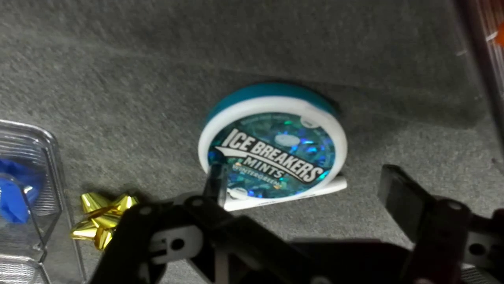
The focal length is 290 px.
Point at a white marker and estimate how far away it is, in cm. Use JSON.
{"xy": [283, 200], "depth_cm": 19.5}
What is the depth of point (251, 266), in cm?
8.2
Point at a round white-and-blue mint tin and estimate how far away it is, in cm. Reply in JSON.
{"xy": [271, 133], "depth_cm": 14.5}
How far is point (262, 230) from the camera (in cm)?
9.2
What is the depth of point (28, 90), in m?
0.144
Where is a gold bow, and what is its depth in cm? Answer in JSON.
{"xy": [106, 222], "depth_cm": 19.4}
